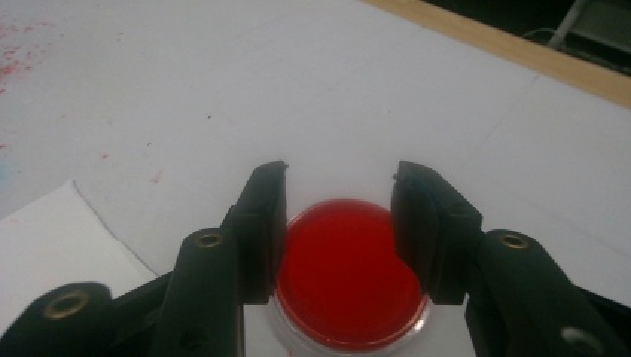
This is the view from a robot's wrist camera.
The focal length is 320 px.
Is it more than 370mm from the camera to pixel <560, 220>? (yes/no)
No
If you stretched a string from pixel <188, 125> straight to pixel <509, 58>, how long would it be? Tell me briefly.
~295mm
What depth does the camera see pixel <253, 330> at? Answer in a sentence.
Pixel <253, 330> sits about 149mm away.
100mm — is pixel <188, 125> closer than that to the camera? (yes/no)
No
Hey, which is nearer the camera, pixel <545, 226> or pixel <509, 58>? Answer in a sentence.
It looks like pixel <545, 226> is nearer.
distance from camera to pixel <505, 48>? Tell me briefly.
347mm, roughly.
